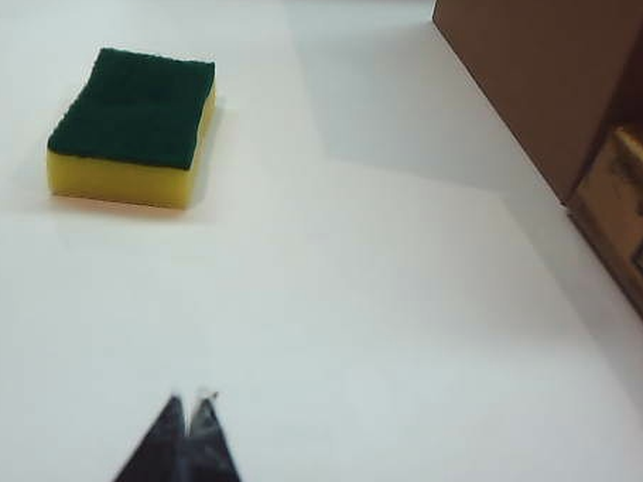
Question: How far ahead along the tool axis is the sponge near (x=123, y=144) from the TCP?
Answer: 8.4 inches.

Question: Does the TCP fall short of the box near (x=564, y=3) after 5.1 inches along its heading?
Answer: Yes.

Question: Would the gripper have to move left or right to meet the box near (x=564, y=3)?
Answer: Right.

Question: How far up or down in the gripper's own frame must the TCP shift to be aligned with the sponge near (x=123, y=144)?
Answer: Down by 2.5 inches.

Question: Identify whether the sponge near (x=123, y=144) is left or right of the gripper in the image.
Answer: Left.

